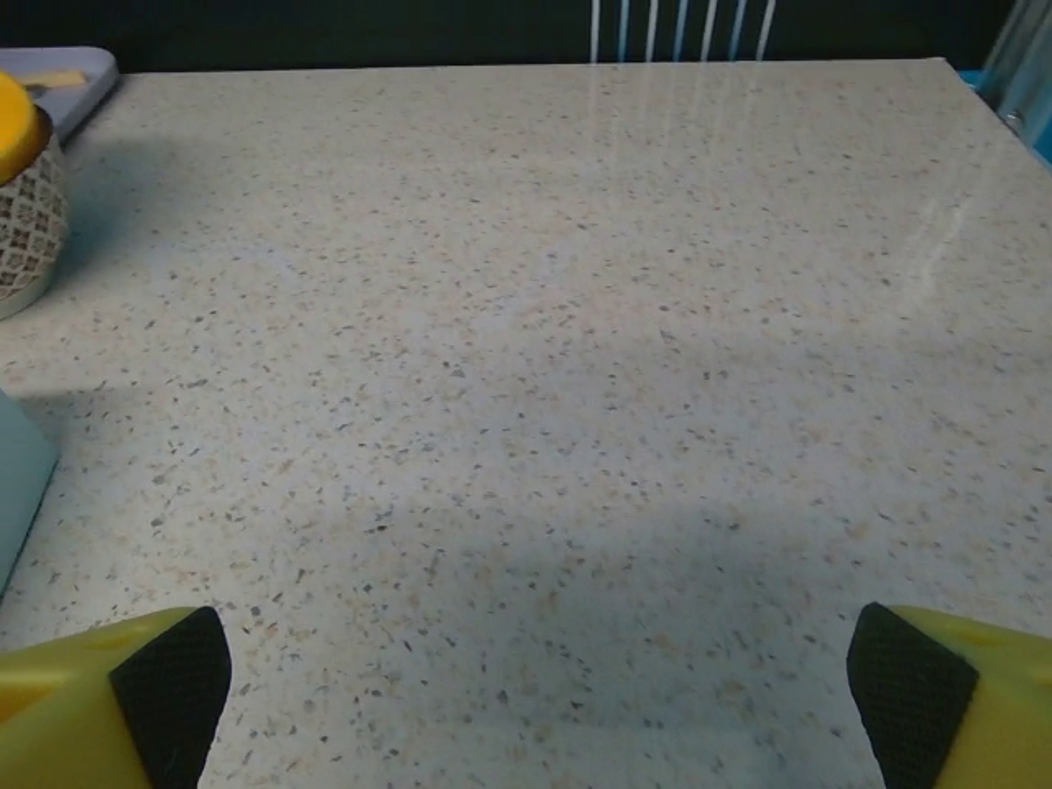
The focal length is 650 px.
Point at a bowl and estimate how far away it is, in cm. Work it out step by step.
Position in the image: (35, 209)
Edges: (34, 106), (34, 299)
Span in the image = 299 − 106 = 193 px
Physical span ≈ 7.9 cm
Distance = focal length × physical span / span in the image = 650 × 7.9 / 193 = 26.6 cm
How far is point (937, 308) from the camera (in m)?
0.266
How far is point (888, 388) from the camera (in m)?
0.238
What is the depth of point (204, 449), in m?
0.228
